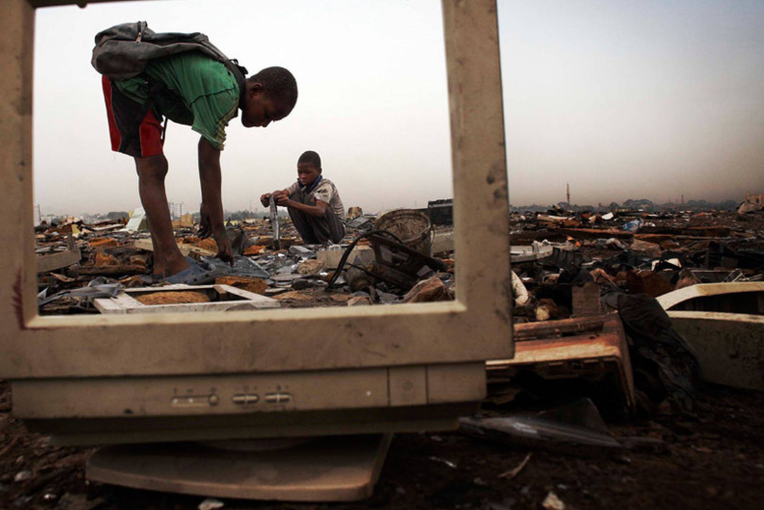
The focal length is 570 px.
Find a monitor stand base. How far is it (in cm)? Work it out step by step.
Position in the image: (247, 467)
Edges: (86, 470), (381, 467)
Size in pixels = sqrt((381 - 86)^2 + (470 - 467)^2) = 295 px
Real size: about 24.0 cm
Distance = focal length * real size / size in pixels = 570 * 24.0 / 295 = 46.4 cm
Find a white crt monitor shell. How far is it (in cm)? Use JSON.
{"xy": [246, 342], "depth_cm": 42.8}
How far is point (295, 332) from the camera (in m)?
0.43
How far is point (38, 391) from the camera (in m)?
0.43
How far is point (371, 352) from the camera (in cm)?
43.0
